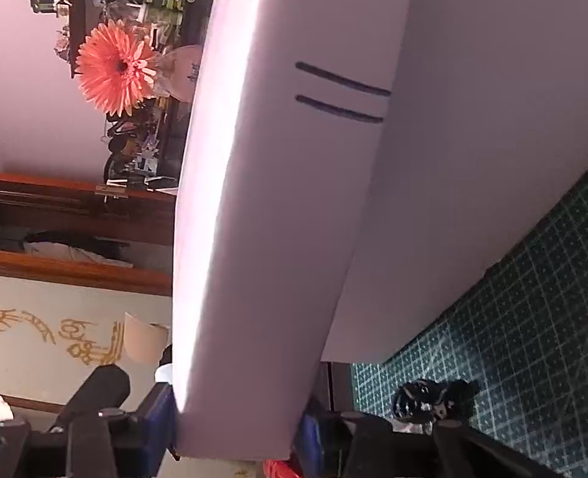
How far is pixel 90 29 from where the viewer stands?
197.7 cm

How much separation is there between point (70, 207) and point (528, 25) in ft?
10.28

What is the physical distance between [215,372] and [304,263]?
3.4 centimetres

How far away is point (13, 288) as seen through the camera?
6.165ft

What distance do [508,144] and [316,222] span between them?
92mm

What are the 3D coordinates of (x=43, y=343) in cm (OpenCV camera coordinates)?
(-112.3, 45.7, 177.6)

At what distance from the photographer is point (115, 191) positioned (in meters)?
2.28

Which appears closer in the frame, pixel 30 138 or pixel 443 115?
pixel 443 115

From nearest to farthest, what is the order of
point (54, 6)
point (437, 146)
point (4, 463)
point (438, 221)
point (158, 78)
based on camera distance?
point (4, 463) → point (437, 146) → point (438, 221) → point (158, 78) → point (54, 6)

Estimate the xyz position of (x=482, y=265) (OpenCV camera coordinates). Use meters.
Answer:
(0.092, 0.011, 0.207)

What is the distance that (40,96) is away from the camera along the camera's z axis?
226.0 cm

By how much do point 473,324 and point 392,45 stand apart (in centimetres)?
18.0

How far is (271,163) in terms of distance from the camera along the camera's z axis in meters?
0.08

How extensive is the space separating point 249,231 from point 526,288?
0.16 metres

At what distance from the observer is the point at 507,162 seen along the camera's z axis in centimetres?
14.9

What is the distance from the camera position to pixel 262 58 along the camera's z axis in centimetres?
7.7

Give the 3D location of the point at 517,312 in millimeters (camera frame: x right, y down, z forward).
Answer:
(106, 31, 193)

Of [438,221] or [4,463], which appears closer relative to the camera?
[4,463]

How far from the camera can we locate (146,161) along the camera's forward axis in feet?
8.03

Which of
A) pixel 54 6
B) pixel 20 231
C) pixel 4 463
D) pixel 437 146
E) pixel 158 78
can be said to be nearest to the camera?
pixel 4 463

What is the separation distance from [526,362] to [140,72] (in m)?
0.40

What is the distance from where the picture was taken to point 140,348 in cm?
170.6
